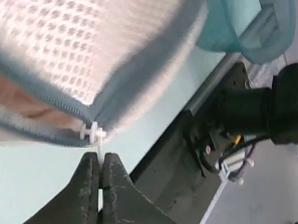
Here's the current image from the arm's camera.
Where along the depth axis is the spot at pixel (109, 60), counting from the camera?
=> 0.145 meters.
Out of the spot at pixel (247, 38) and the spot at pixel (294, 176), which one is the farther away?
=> The spot at pixel (294, 176).
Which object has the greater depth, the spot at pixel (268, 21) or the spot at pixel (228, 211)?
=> The spot at pixel (268, 21).
